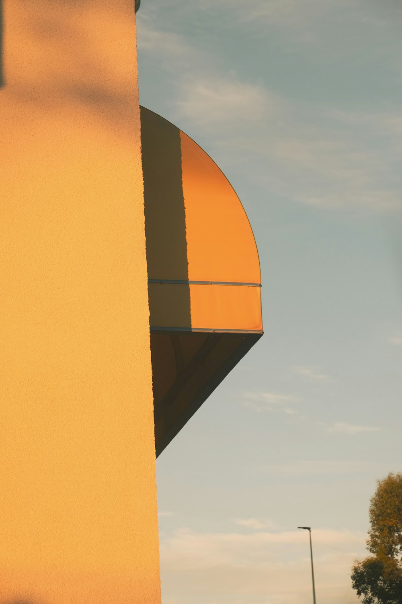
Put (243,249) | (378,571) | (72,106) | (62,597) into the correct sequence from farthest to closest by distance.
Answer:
1. (378,571)
2. (243,249)
3. (72,106)
4. (62,597)

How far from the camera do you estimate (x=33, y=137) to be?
4.29 meters

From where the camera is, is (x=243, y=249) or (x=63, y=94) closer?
(x=63, y=94)

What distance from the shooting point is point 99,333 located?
4051 millimetres

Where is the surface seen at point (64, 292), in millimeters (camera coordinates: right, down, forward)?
(-827, -57, 4059)

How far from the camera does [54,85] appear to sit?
174 inches

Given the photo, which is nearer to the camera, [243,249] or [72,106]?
[72,106]

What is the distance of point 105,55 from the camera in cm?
459

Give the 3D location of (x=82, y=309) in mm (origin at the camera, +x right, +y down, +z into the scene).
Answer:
(-718, 47, 4062)

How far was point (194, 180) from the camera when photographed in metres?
5.27

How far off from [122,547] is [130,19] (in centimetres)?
347

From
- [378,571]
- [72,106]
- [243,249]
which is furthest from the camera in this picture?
[378,571]

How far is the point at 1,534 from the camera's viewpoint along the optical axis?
354 centimetres

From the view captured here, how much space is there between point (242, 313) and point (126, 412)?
1.53 meters

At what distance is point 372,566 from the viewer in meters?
42.2

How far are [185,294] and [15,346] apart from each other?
4.90 ft

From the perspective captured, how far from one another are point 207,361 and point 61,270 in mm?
2649

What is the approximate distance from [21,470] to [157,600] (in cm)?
104

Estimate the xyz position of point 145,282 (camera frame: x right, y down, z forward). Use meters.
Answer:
(-0.35, -0.12, 4.23)

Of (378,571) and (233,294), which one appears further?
(378,571)

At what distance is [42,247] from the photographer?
4098mm

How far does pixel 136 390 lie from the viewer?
402 centimetres

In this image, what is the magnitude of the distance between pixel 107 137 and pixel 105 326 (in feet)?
4.22
